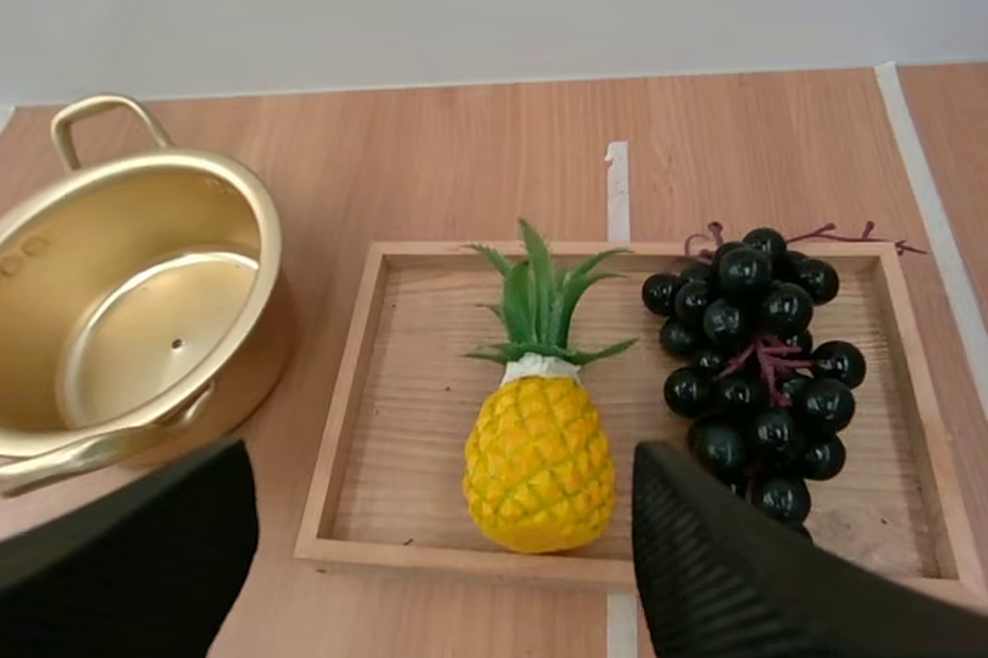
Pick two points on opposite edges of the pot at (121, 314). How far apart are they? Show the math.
True size ≈ 17.0 cm
Opposite edges: (1, 493), (226, 158)
Size in the image = sqrt((226 - 1)^2 + (493 - 158)^2) = 404 px
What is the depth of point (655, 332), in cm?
32.7
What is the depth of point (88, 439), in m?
0.243
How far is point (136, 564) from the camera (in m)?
0.082
